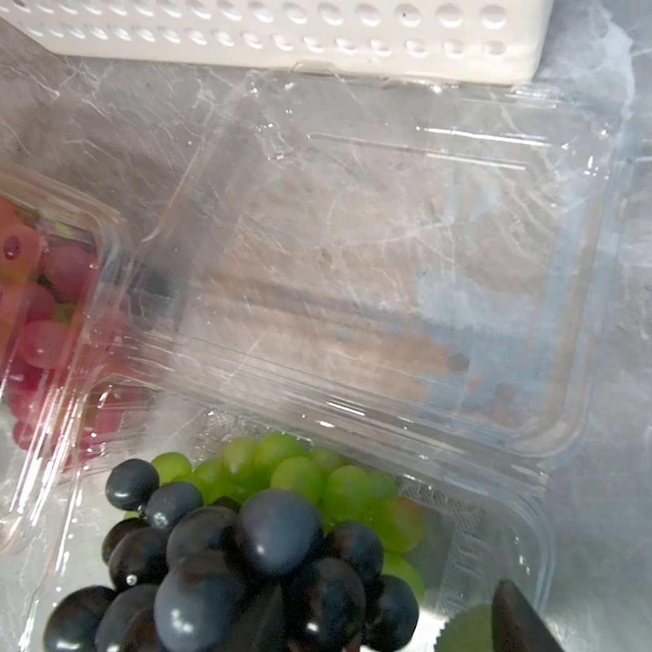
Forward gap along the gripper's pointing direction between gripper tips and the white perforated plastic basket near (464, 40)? The white perforated plastic basket near (464, 40) is 0.127 m ahead.
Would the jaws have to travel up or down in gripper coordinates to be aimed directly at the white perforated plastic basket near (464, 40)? For pointing at the white perforated plastic basket near (464, 40), the required vertical shift in the tool frame is up.
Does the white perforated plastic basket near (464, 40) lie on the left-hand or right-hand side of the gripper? Easy: right.
